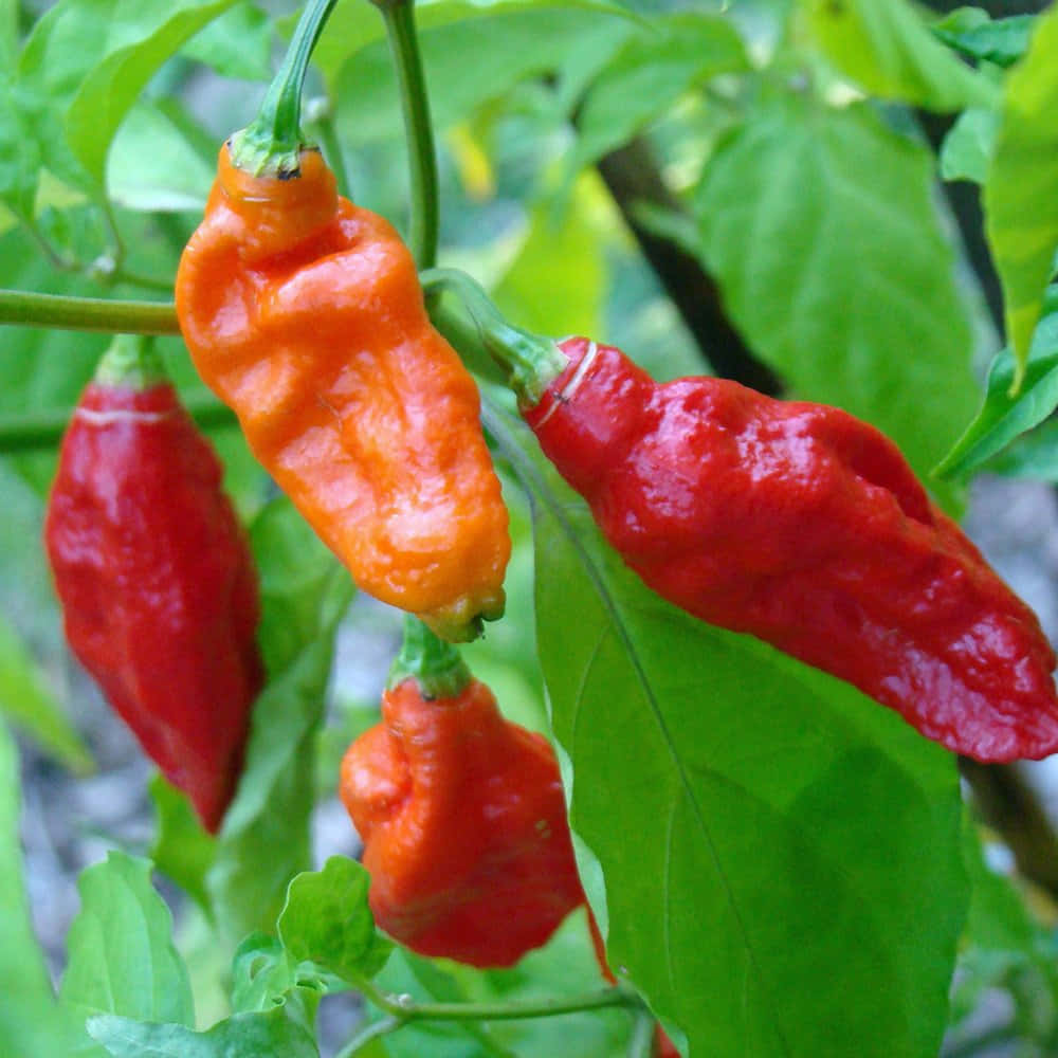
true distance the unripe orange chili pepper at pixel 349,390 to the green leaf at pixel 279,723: 7.8cm
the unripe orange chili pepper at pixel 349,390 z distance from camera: 23.2cm
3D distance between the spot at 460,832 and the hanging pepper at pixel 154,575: 5.2cm
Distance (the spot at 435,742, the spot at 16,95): 9.2cm
